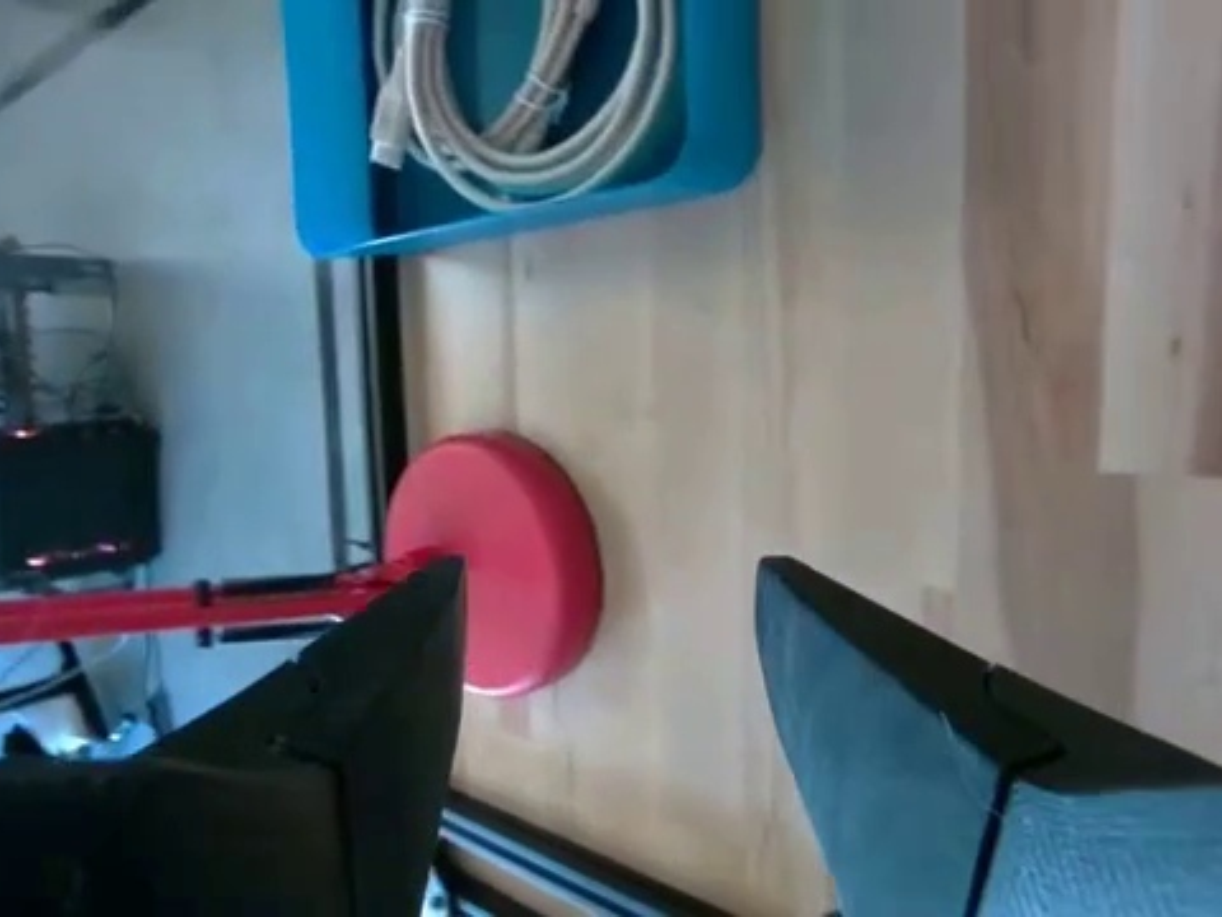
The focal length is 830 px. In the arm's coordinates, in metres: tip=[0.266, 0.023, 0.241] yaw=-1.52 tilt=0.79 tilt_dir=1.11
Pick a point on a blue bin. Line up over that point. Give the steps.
Blue bin: pixel (372, 212)
Going straight down, the gripper lands at: (1023, 519)
Error right in the picture ≈ -0.333 m
Error up in the picture ≈ 0.173 m
Picture right, in the arm's axes = (cos(yaw), sin(yaw)) = (cos(-1.52), sin(-1.52)) = (0.051, -0.999)
Picture up, in the arm's axes = (-sin(yaw), cos(yaw)) = (0.999, 0.051)
Move = error right × picture right + error up × picture up = -0.333 × (0.051, -0.999) + 0.173 × (0.999, 0.051) = (0.156, 0.341) m
Goal = tip + move = (0.266, 0.023) + (0.156, 0.341) = (0.422, 0.364) m
Distance to move = √(0.156² + 0.341²) = 0.375 m
Lined up before moving (within 0.02 m)? 0.375 ≥ 0.02, so no
